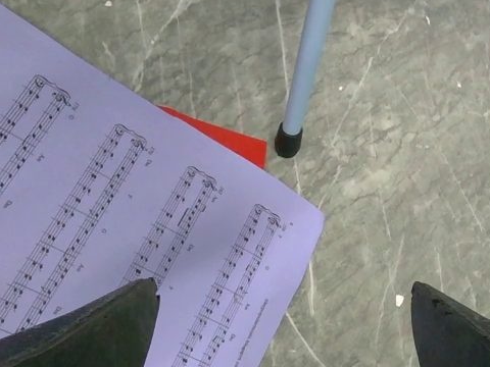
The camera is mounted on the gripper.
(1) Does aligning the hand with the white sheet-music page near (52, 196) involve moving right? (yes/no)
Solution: No.
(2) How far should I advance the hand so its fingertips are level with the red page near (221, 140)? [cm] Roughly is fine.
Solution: 17
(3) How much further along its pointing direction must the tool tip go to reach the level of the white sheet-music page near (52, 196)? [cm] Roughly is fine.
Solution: 10
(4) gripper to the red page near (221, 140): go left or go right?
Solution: left
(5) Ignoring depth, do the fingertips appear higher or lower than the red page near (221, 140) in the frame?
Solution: Lower.
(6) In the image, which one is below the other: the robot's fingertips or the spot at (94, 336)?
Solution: The spot at (94, 336).
